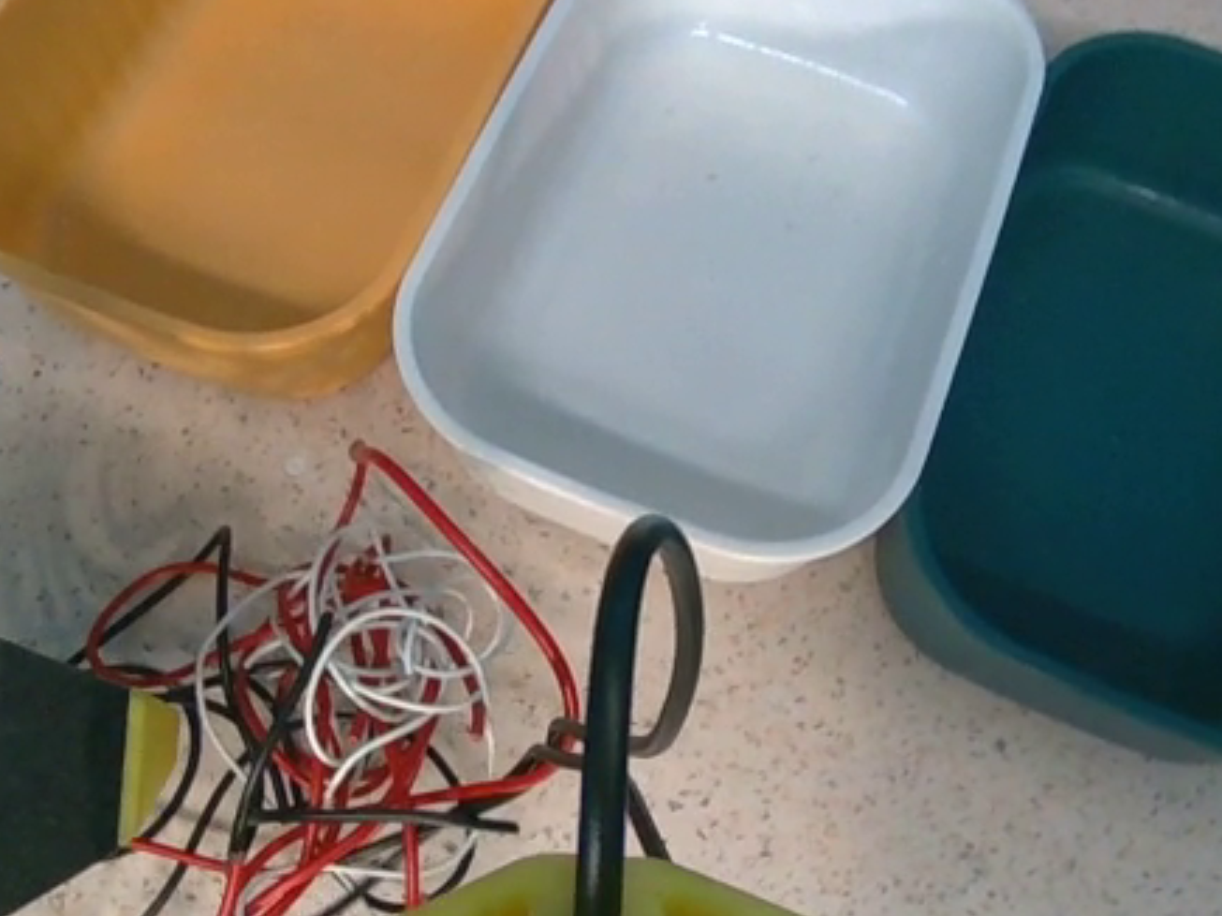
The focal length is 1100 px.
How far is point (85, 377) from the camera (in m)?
0.381
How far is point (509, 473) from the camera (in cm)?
31.4
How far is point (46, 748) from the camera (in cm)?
22.4
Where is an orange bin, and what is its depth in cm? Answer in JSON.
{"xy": [209, 113], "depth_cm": 41.8}
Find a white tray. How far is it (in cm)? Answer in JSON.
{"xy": [698, 273], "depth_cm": 40.8}
